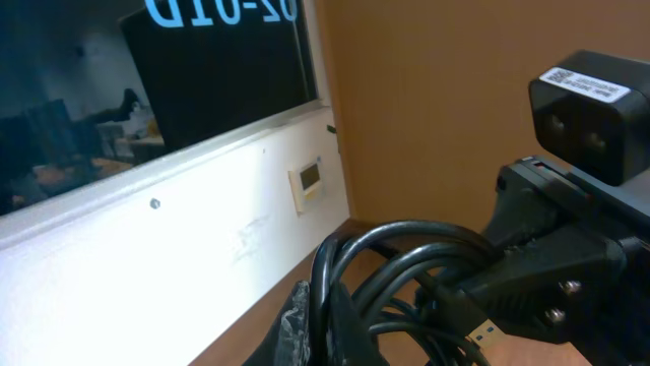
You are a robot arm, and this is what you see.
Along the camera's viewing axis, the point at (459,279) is 0.15m out.
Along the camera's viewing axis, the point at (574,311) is 0.15m out.
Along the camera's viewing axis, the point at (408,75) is 0.83m out.
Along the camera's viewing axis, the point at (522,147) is 0.75m out.
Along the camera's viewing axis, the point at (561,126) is 0.14m out.
